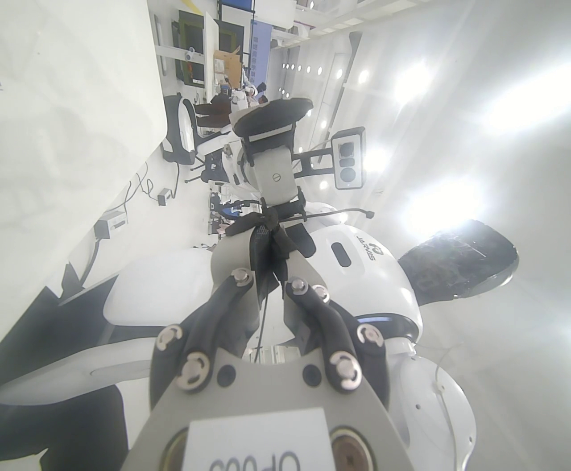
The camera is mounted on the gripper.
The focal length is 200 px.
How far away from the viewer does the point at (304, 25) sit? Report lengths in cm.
571.4 centimeters
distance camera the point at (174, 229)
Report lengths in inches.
110.5 inches
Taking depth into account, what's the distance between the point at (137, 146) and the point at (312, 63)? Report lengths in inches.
309.3 inches
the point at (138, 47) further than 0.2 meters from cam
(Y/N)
Y
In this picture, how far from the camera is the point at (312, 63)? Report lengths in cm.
624.7 centimeters
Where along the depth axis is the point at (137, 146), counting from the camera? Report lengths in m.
0.497 meters
